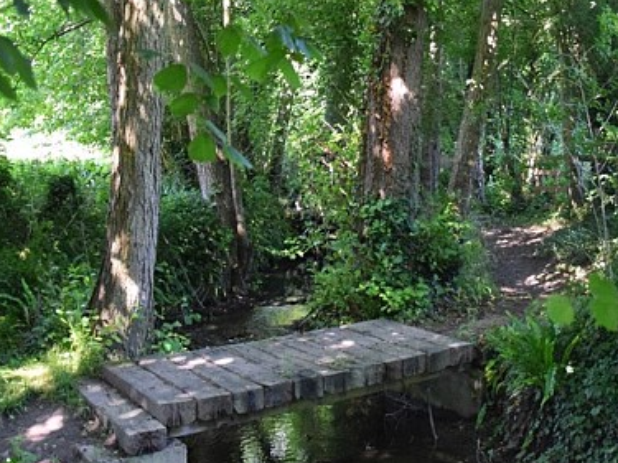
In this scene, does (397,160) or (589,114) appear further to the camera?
(397,160)

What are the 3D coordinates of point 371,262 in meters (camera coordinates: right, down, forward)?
(0.72, 0.36, 9.99)

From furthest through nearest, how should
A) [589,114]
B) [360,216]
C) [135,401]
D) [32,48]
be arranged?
[32,48], [360,216], [589,114], [135,401]

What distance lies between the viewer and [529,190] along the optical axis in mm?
17737

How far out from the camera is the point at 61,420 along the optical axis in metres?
7.07

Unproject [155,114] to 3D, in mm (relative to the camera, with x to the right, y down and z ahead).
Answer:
(-1427, -1090, 8504)

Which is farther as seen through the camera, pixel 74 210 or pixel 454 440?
pixel 74 210

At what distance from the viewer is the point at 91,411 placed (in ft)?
23.4

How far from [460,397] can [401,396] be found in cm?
93

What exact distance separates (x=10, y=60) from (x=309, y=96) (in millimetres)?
11898

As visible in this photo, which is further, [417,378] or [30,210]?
[30,210]

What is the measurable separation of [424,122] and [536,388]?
8330mm

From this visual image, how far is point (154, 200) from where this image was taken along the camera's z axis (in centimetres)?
863

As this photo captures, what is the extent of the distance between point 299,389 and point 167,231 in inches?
244

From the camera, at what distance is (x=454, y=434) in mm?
8172

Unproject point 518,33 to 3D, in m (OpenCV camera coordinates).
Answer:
(2.79, -2.63, 11.71)

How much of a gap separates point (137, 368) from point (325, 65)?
600 cm

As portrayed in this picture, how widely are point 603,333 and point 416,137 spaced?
169 inches

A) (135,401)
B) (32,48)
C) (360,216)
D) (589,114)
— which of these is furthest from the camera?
(32,48)

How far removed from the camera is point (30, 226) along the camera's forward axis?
11216mm

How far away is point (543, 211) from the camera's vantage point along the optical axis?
1508 cm

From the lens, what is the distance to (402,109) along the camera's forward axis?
10437 millimetres

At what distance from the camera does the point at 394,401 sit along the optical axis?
9.18 m
